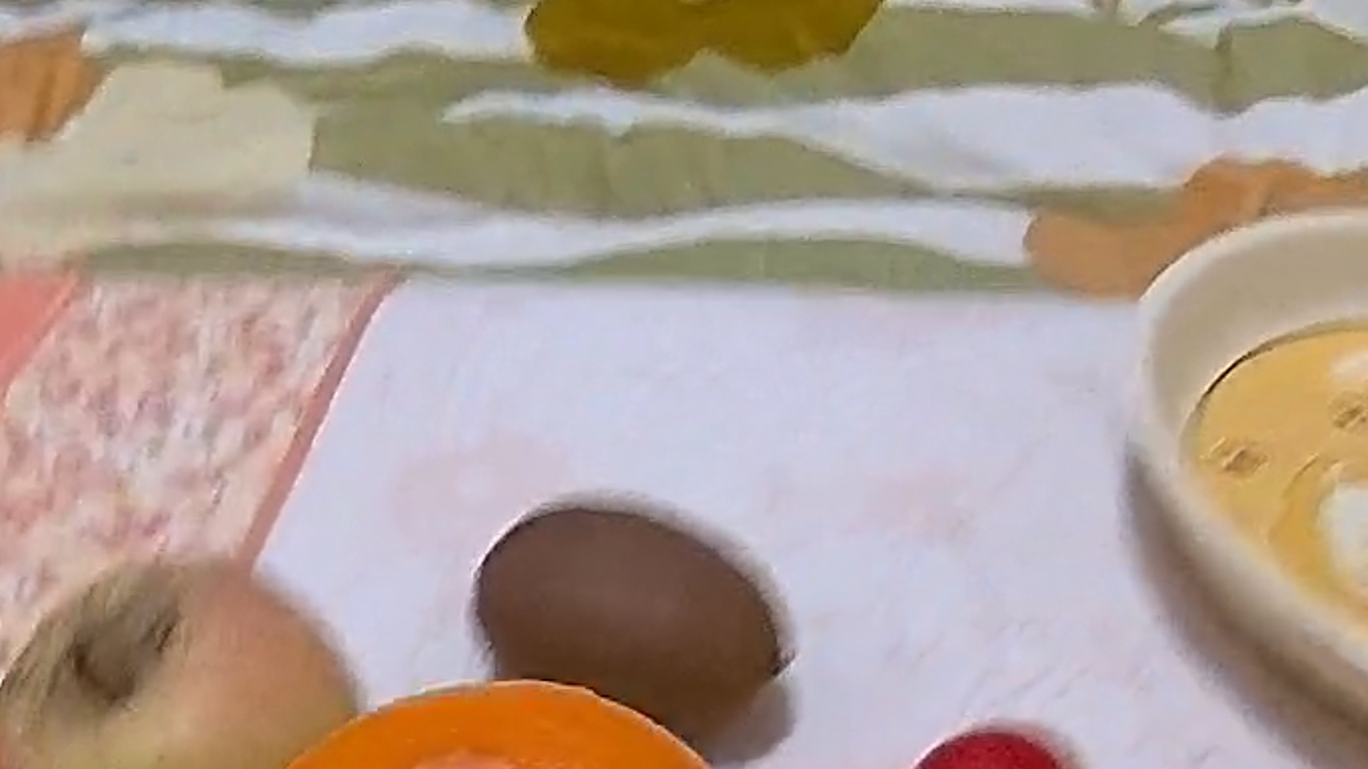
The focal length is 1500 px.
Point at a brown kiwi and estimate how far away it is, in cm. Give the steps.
Location: (626, 604)
Edges: (483, 560), (786, 666)
Size in pixels = √((786 − 483)² + (666 − 560)²) = 321 px
Real size ≈ 6.5 cm
Distance = focal length × real size / size in pixels = 1500 × 6.5 / 321 = 30.4 cm
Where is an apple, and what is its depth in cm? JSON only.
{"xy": [158, 758], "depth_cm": 23.9}
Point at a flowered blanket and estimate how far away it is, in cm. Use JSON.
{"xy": [458, 98], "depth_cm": 93.9}
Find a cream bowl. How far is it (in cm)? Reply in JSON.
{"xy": [1201, 314], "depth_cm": 34.4}
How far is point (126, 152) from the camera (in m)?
0.96
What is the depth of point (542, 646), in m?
0.29
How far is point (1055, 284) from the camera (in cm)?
70.7
